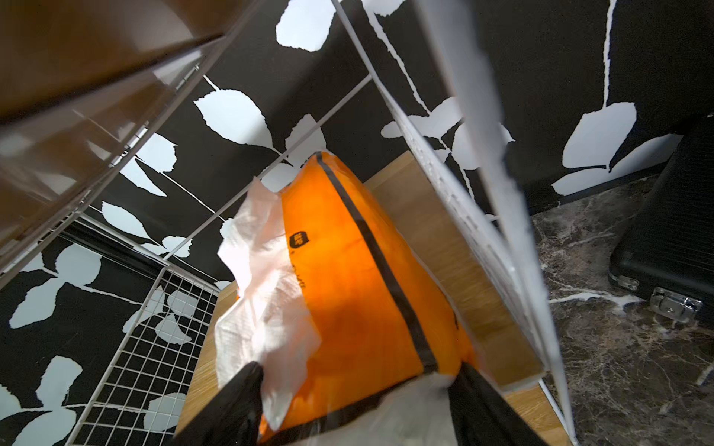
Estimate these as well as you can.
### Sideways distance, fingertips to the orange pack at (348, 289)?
Left: 3 millimeters

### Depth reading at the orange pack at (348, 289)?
104 millimeters

